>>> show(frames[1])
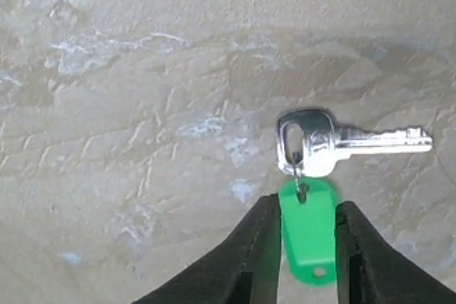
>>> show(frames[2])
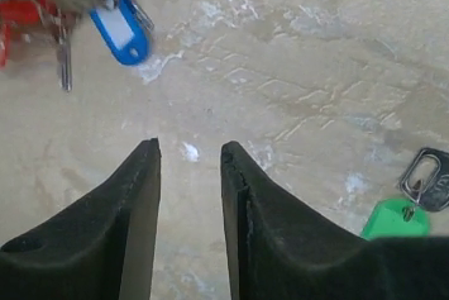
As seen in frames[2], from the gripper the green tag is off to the right.
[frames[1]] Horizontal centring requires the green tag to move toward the left.
